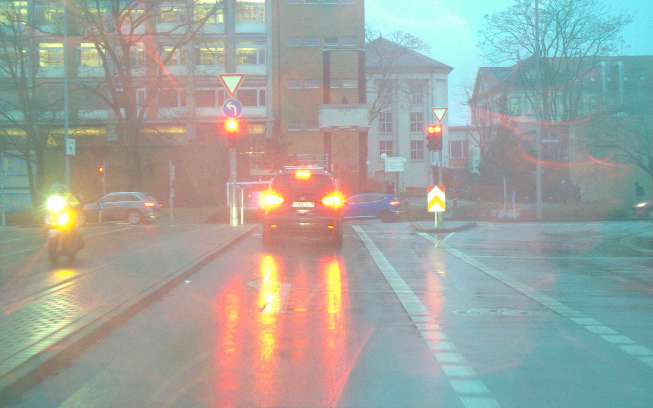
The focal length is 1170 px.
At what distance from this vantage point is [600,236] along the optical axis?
91.6 ft

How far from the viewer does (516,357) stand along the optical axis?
3410cm

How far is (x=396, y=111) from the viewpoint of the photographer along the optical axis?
114ft

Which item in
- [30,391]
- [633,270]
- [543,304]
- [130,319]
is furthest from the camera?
[543,304]

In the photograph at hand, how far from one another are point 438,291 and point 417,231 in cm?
188

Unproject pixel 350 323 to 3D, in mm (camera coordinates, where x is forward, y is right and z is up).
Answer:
(34692, 781, -3665)

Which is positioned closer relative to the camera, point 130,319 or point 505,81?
point 130,319

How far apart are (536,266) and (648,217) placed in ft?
22.7

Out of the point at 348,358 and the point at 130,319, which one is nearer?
the point at 130,319

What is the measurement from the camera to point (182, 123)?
114ft

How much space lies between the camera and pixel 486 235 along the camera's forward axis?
34.5 metres

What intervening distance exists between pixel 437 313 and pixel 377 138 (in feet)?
18.0

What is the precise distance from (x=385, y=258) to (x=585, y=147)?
28.5 feet

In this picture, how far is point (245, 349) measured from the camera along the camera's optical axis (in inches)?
1377

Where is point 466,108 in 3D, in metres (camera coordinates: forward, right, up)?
(37.59, 4.58, 2.91)

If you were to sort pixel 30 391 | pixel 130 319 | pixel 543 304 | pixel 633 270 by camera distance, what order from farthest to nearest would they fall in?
pixel 543 304 > pixel 633 270 > pixel 130 319 > pixel 30 391

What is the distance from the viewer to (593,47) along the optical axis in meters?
27.7

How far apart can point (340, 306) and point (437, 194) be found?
438cm

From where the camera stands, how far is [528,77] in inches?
1346

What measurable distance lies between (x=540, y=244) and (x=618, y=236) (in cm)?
645

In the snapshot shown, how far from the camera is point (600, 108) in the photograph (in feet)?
91.6

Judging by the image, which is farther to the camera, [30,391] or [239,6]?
[239,6]

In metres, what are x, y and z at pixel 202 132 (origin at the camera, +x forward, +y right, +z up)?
(34.86, -3.63, 2.00)
